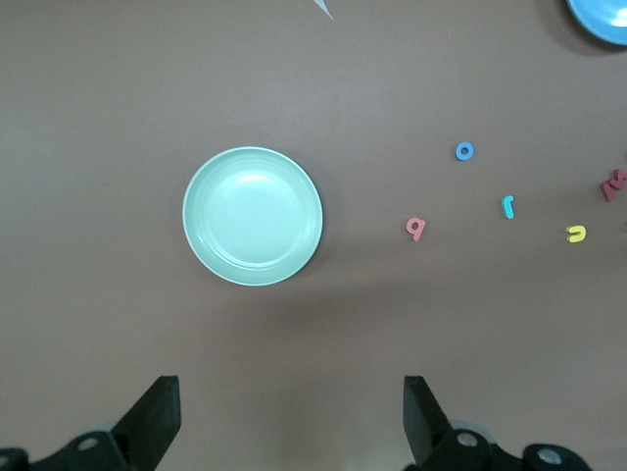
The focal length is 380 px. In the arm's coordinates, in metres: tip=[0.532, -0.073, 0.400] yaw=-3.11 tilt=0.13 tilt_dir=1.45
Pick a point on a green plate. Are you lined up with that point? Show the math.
Green plate: pixel (252, 216)
Where the gripper would land: (314, 224)
Gap right in the picture ≈ -0.092 m
Gap up in the picture ≈ 0.010 m
Picture right, in the arm's axes = (cos(yaw), sin(yaw)) = (cos(-3.11), sin(-3.11)) = (-1.000, -0.032)
Picture up, in the arm's axes = (-sin(yaw), cos(yaw)) = (0.032, -1.000)
Move = gap right * picture right + gap up * picture up = -0.092 * (-1.000, -0.032) + 0.010 * (0.032, -1.000) = (0.092, -0.007) m
Target = tip + move = (0.532, -0.073) + (0.092, -0.007) = (0.624, -0.080) m
Distance to move = sqrt(0.092^2 + (-0.007)^2) = 0.092 m
Lined up (within 0.02 m)? 0.092 >= 0.02, so no
